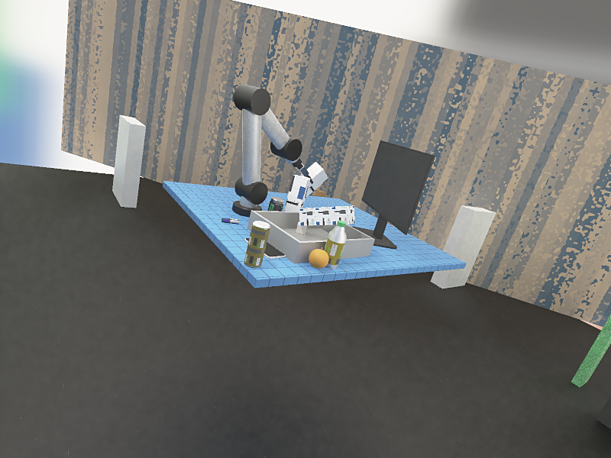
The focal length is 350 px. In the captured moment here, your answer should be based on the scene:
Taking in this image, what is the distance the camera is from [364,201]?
1.852 metres

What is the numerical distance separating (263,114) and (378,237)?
76.3 cm

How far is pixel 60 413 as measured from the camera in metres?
1.472

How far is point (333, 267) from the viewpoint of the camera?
3.924 feet

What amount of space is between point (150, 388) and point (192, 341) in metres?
0.410

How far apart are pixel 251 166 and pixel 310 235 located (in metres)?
0.371

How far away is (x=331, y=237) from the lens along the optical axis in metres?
1.170

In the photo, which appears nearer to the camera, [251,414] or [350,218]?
[350,218]

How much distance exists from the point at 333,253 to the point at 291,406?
107.1 centimetres

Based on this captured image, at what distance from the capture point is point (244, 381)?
6.251 feet

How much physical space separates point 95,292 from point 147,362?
0.758m

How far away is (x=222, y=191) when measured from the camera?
1797 millimetres

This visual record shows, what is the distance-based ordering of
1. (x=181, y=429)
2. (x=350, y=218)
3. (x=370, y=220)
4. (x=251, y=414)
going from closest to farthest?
1. (x=350, y=218)
2. (x=181, y=429)
3. (x=251, y=414)
4. (x=370, y=220)

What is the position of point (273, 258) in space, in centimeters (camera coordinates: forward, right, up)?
(114.4, -10.5, -9.5)

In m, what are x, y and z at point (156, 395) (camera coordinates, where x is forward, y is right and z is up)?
(1.678, -0.710, -0.790)

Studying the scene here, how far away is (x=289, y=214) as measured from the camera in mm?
1453

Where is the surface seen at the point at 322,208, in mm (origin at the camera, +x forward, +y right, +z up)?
(1360, 66, 78)

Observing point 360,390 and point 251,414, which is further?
point 360,390

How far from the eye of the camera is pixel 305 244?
1152 millimetres

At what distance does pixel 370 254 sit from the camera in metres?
1.446

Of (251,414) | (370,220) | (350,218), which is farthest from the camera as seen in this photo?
(370,220)

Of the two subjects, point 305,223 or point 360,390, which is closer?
point 305,223

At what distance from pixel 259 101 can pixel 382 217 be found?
758 mm
